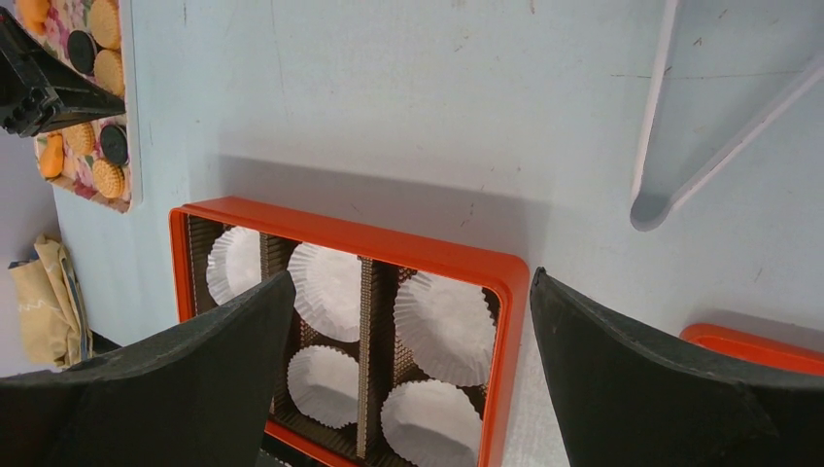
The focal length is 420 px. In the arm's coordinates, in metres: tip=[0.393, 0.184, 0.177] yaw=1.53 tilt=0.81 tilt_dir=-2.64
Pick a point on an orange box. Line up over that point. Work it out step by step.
Orange box: pixel (485, 268)
Going straight down, the gripper lands at: (526, 212)
Error right in the image ≈ -0.016 m
Error up in the image ≈ -0.032 m
Image right, in the arm's axes = (cos(yaw), sin(yaw)) = (cos(1.53), sin(1.53)) = (0.041, 0.999)
Image up, in the arm's axes = (-sin(yaw), cos(yaw)) = (-0.999, 0.041)
Move = error right × image right + error up × image up = -0.016 × (0.041, 0.999) + (-0.032) × (-0.999, 0.041) = (0.031, -0.017) m
New position = tip + move = (0.393, 0.184) + (0.031, -0.017) = (0.424, 0.167) m
Length of the move = √(0.031² + (-0.017)²) = 0.035 m
Already lined up (within 0.02 m)? 0.035 ≥ 0.02, so no
